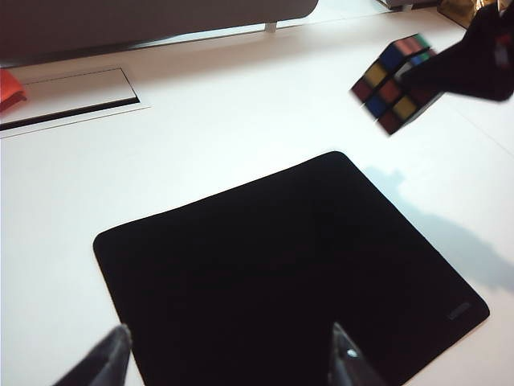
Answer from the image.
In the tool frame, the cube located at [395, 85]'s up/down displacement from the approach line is 9 mm up.
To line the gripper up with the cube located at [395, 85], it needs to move 119 mm to the right.
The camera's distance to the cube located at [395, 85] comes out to 312 mm.
